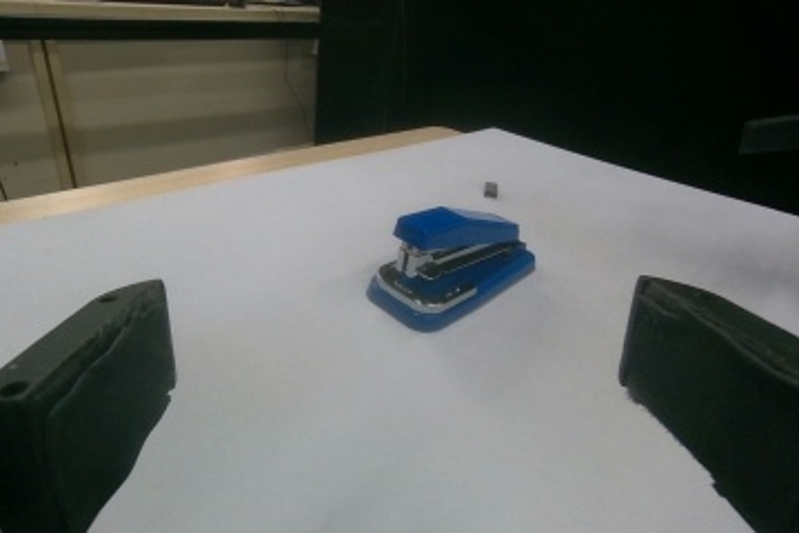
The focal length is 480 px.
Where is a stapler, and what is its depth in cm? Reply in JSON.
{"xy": [464, 258], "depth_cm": 31.6}
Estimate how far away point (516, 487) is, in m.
0.202
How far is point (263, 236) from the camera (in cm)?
37.4
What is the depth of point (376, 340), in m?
0.278
